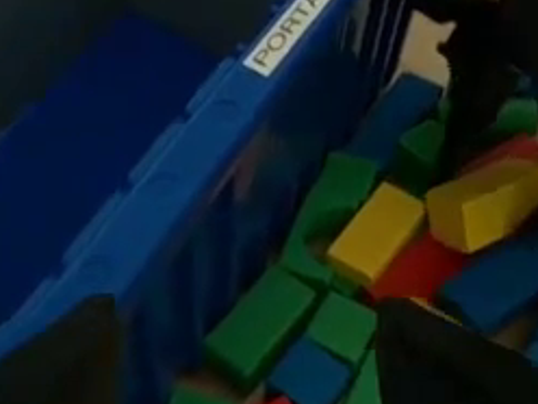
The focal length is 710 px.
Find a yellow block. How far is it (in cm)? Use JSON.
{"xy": [385, 224], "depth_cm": 38.7}
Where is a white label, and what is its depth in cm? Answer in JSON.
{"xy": [283, 35], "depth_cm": 22.7}
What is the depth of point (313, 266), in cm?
38.1
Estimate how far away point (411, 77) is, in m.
0.481
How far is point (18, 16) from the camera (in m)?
0.432
